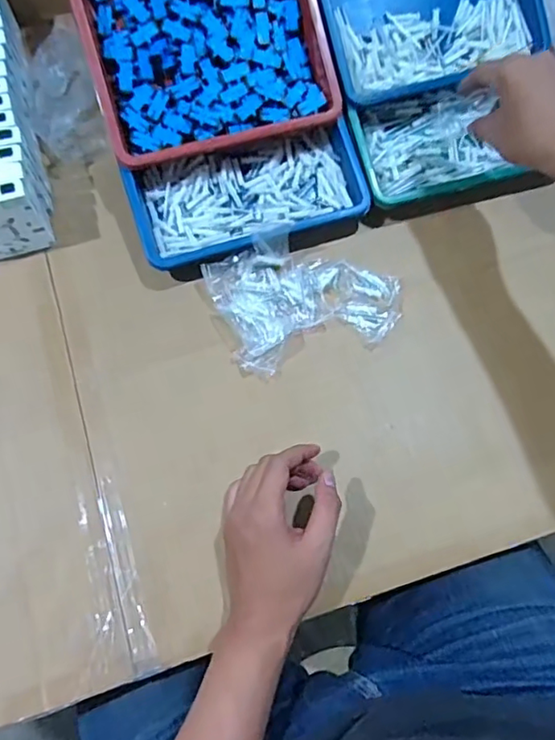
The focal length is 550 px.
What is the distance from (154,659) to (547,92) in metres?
0.55

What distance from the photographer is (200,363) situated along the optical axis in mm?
547

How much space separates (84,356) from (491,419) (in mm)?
400

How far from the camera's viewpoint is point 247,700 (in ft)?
1.28

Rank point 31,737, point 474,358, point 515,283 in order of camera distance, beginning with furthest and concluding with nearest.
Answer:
point 31,737, point 515,283, point 474,358

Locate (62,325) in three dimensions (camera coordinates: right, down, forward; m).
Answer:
(-0.216, -0.045, 0.557)

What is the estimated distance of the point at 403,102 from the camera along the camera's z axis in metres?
0.62

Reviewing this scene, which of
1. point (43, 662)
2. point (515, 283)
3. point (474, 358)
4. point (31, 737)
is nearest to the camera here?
point (43, 662)

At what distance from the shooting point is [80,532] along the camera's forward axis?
0.50 meters

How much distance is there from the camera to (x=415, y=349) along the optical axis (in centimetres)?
54.8

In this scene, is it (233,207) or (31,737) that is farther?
(31,737)

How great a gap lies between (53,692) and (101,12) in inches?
24.58

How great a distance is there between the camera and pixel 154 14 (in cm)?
54.8

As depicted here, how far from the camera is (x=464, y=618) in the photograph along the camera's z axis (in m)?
0.47

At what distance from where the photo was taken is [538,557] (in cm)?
52.0

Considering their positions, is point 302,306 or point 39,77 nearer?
point 302,306

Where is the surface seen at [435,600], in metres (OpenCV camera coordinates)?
(0.140, 0.205, 0.492)

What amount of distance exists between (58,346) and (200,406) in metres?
0.16

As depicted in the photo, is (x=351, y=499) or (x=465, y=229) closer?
(x=351, y=499)

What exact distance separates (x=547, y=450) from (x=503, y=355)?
98 mm

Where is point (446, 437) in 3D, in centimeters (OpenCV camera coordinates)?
(16.1, 6.4, 52.8)

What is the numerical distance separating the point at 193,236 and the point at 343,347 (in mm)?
192

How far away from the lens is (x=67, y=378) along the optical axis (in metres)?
0.54
